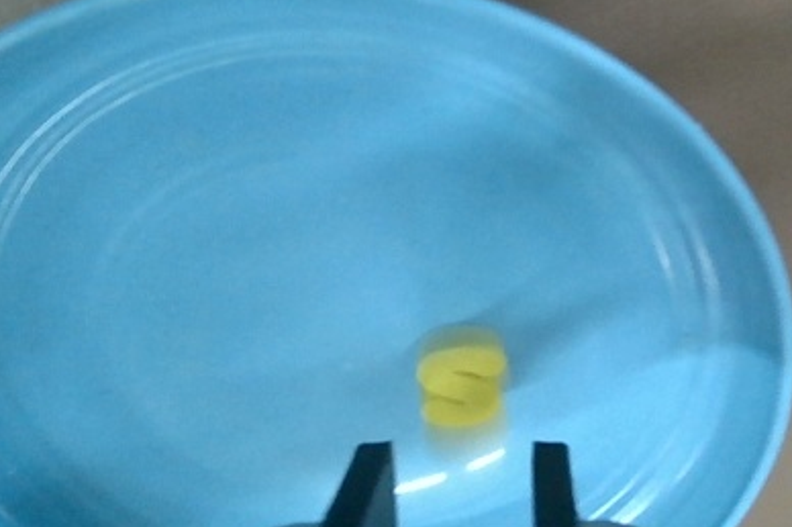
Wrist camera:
Is the blue plate at [99, 201] higher or lower than the gripper's aim point in the wrist camera, and by what distance?
A: down by 6.0 cm B: up by 6.0 cm
B
how far left or right do the fingers have to go to be in line with the blue plate at [99, 201]
A: right by 7.2 cm B: left by 7.2 cm
B
